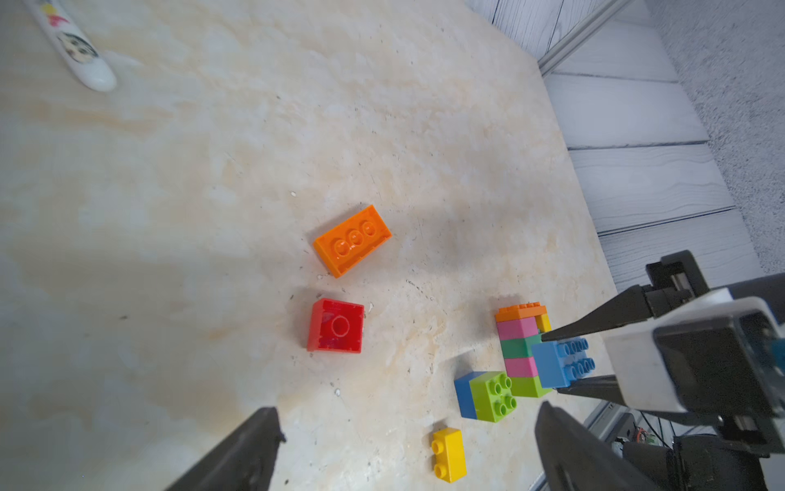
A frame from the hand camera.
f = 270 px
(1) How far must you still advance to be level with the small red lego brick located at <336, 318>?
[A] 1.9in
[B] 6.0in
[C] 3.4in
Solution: C
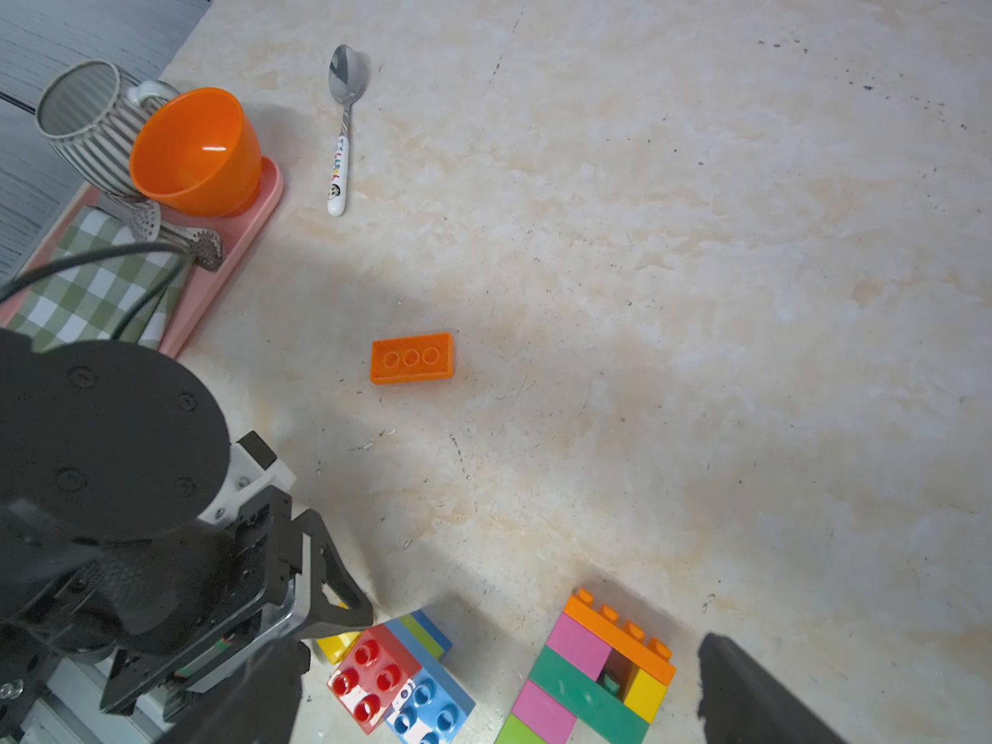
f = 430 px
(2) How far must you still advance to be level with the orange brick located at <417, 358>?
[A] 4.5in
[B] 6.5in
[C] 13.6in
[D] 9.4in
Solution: D
